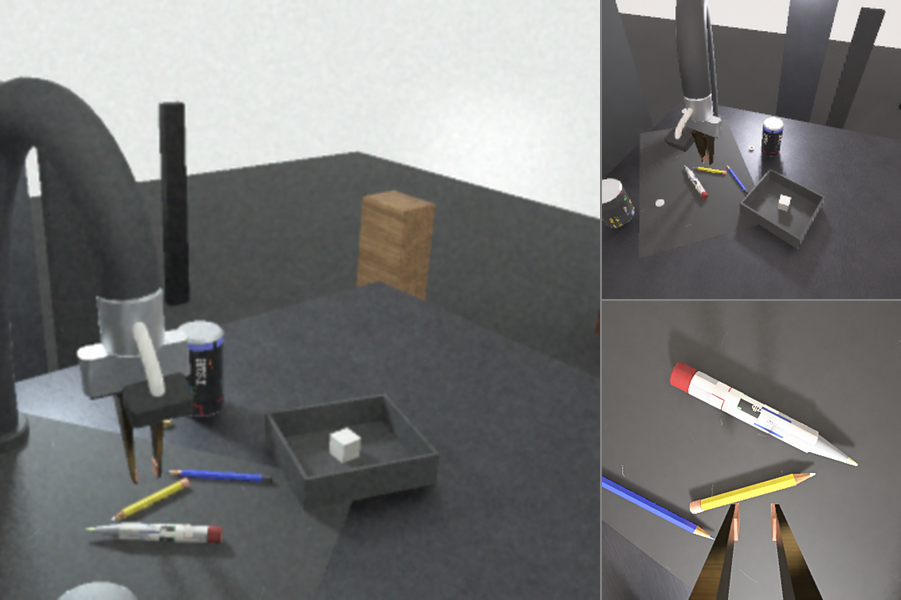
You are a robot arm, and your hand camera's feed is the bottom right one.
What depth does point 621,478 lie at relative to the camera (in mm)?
194

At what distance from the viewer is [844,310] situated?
15.5 cm

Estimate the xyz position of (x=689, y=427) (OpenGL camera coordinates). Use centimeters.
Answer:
(-5.0, 1.8, -18.0)

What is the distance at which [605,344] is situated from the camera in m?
0.17

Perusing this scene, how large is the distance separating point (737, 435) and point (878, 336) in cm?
11.9

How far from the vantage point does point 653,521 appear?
0.20 m

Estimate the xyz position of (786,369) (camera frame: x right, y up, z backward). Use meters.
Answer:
(0.025, 0.058, -0.166)

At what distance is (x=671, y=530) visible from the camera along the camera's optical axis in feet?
0.68

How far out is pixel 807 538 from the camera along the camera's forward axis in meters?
0.20

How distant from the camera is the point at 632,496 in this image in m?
0.19

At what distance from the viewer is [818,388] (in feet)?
0.55

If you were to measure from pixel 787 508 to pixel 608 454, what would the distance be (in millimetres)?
158

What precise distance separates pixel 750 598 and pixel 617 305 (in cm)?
27.2

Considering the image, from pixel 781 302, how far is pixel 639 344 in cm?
10.5

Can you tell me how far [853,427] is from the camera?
6.89 inches

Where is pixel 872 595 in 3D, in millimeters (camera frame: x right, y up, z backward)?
(112, -134, -215)

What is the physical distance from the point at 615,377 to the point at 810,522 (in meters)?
0.20
